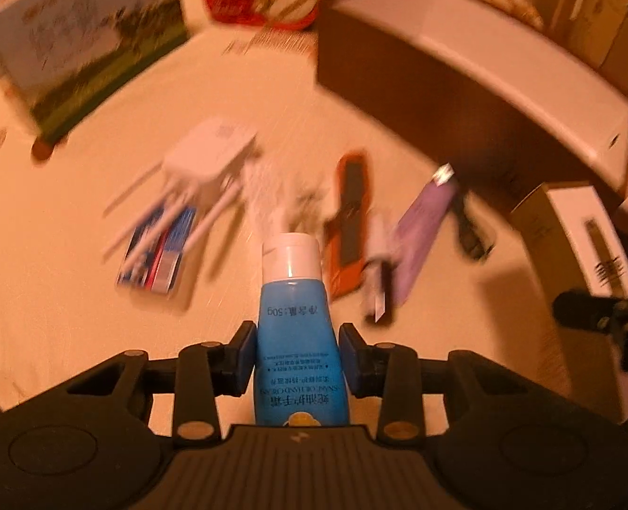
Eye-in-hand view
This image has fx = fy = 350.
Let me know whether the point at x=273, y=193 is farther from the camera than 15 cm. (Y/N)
Y
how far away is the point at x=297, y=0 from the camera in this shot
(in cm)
42.6 cm
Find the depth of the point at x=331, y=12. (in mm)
296 mm
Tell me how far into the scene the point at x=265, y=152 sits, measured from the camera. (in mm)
345 mm
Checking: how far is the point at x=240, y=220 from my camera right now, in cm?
30.7 cm
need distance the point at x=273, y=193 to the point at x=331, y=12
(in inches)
8.1 in
